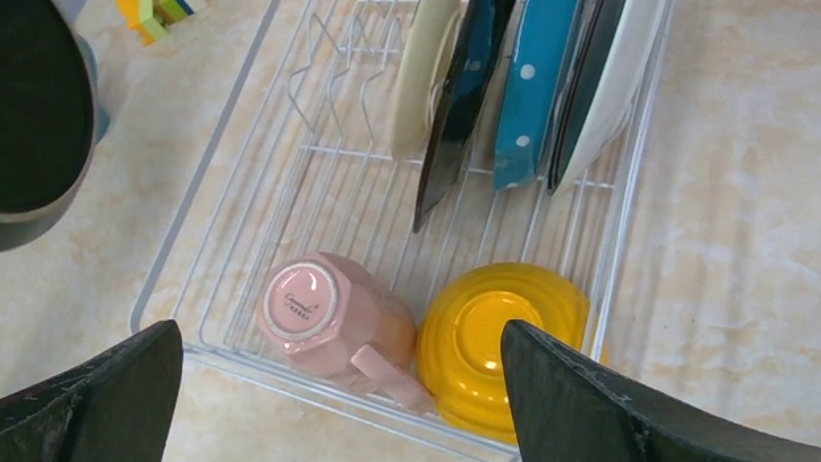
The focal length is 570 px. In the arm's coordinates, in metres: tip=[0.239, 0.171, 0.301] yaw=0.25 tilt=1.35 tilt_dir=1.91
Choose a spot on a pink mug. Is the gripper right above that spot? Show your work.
Pink mug: at (334, 320)
Spot straight below the gripper: (498, 457)
Gap right in the image ~ -0.066 m
Gap up in the image ~ 0.062 m
Image right, in the arm's axes = (cos(yaw), sin(yaw)) = (cos(0.25), sin(0.25)) = (0.969, 0.247)
Image up, in the arm's axes = (-sin(yaw), cos(yaw)) = (-0.247, 0.969)
Move = gap right * image right + gap up * image up = -0.066 * (0.969, 0.247) + 0.062 * (-0.247, 0.969) = (-0.079, 0.044) m
Goal = tip + move = (0.239, 0.171) + (-0.079, 0.044) = (0.160, 0.215) m
Length of the move = sqrt((-0.079)**2 + 0.044**2) = 0.090 m
Lined up (within 0.02 m)? 0.090 >= 0.02, so no
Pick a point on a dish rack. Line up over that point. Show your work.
Dish rack: at (308, 189)
Spot straight below the gripper: (498, 457)
Gap right in the image ~ -0.147 m
Gap up in the image ~ 0.243 m
Image right, in the arm's axes = (cos(yaw), sin(yaw)) = (cos(0.25), sin(0.25)) = (0.969, 0.247)
Image up, in the arm's axes = (-sin(yaw), cos(yaw)) = (-0.247, 0.969)
Move = gap right * image right + gap up * image up = -0.147 * (0.969, 0.247) + 0.243 * (-0.247, 0.969) = (-0.202, 0.199) m
Goal = tip + move = (0.239, 0.171) + (-0.202, 0.199) = (0.037, 0.370) m
Length of the move = sqrt((-0.202)**2 + 0.199**2) = 0.284 m
Lined up before moving (within 0.02 m)? 0.284 >= 0.02, so no
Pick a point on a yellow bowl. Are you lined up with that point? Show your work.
Yellow bowl: at (502, 293)
Spot straight below the gripper: (498, 457)
Gap right in the image ~ 0.023 m
Gap up in the image ~ 0.088 m
Image right, in the arm's axes = (cos(yaw), sin(yaw)) = (cos(0.25), sin(0.25)) = (0.969, 0.247)
Image up, in the arm's axes = (-sin(yaw), cos(yaw)) = (-0.247, 0.969)
Move = gap right * image right + gap up * image up = 0.023 * (0.969, 0.247) + 0.088 * (-0.247, 0.969) = (0.001, 0.091) m
Goal = tip + move = (0.239, 0.171) + (0.001, 0.091) = (0.240, 0.262) m
Length of the move = sqrt(0.001**2 + 0.091**2) = 0.091 m
Lined up (within 0.02 m)? 0.091 >= 0.02, so no
